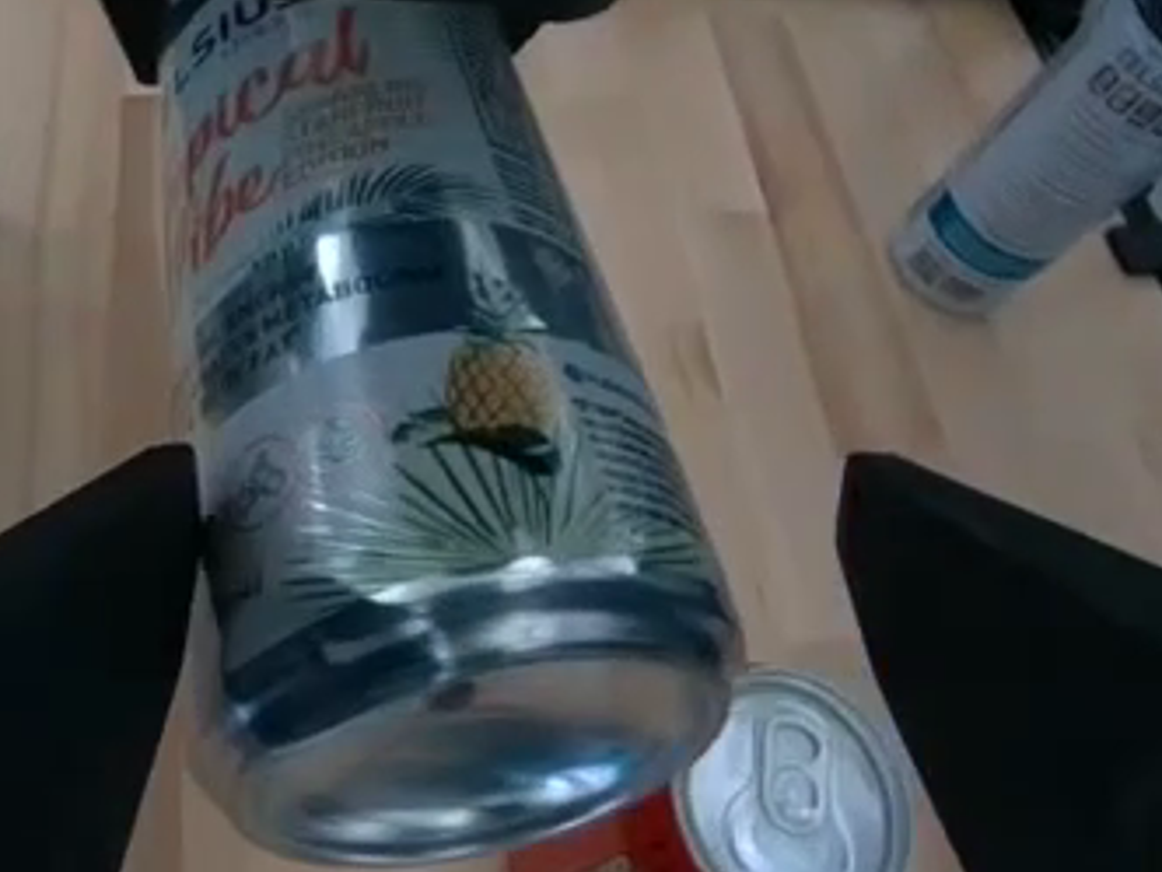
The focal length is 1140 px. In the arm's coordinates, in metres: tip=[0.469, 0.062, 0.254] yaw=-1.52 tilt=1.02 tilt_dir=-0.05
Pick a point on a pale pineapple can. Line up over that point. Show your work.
Pale pineapple can: pixel (414, 428)
Going straight down, the gripper lands at: (553, 513)
Error right in the picture ≈ -0.015 m
Error up in the picture ≈ 0.006 m
Picture right, in the arm's axes = (cos(yaw), sin(yaw)) = (cos(-1.52), sin(-1.52)) = (0.051, -0.999)
Picture up, in the arm's axes = (-sin(yaw), cos(yaw)) = (0.999, 0.051)
Move = error right × picture right + error up × picture up = -0.015 × (0.051, -0.999) + 0.006 × (0.999, 0.051) = (0.005, 0.015) m
Target = tip + move = (0.469, 0.062) + (0.005, 0.015) = (0.474, 0.077) m
Distance to move = √(0.005² + 0.015²) = 0.016 m
Lined up to begin with (within 0.02 m)? 0.016 < 0.02, so yes
